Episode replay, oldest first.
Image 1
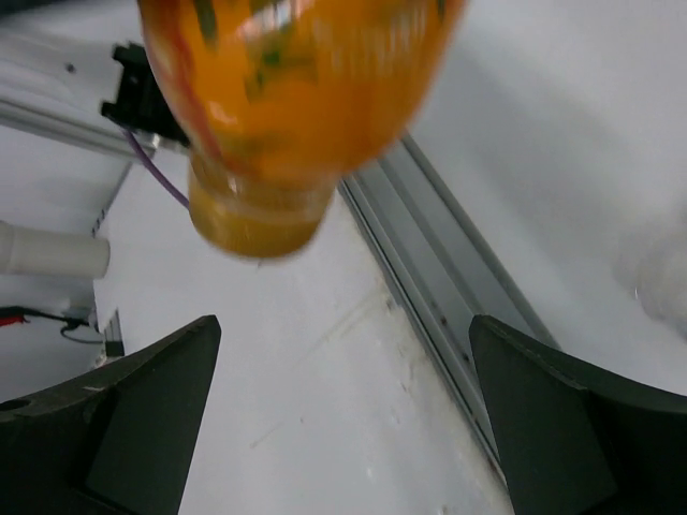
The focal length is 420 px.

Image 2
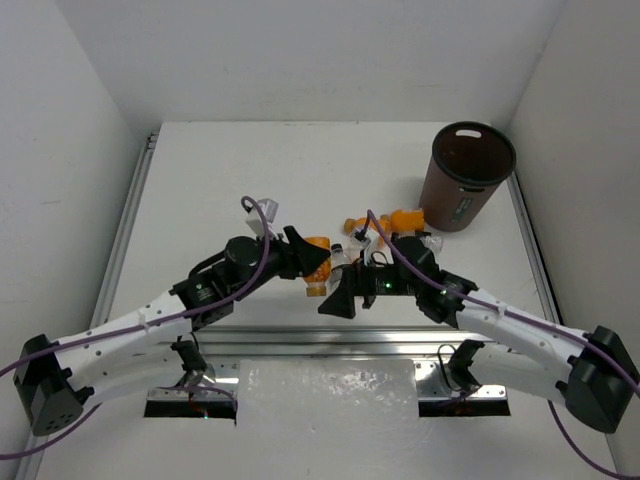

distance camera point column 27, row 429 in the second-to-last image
6.2cm
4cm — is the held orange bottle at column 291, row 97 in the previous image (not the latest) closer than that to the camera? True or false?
false
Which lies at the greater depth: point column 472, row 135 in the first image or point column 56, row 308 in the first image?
point column 56, row 308 in the first image
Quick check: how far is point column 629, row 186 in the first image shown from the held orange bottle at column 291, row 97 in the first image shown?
23.3cm
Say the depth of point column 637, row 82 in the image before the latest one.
23.9cm
